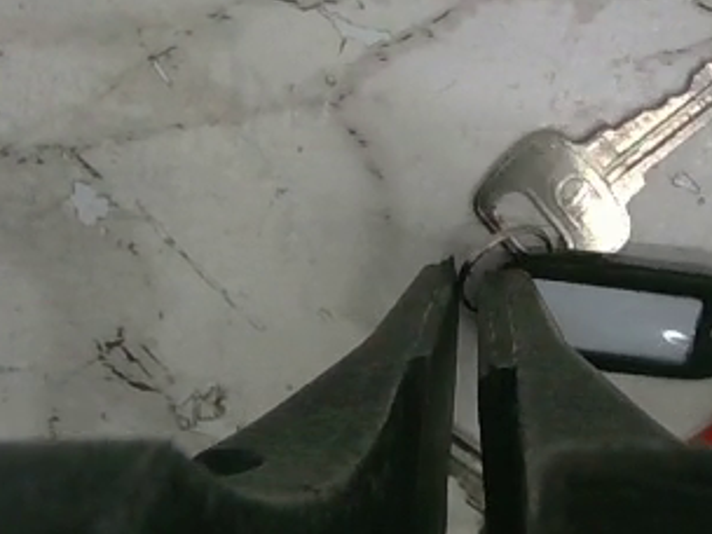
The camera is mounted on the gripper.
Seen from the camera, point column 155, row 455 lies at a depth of 4 cm.
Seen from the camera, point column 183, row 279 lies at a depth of 16 cm.
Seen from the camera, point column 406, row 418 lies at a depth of 9 cm.
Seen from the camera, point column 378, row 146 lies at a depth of 15 cm.
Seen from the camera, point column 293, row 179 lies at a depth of 15 cm.
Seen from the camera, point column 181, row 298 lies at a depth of 16 cm.
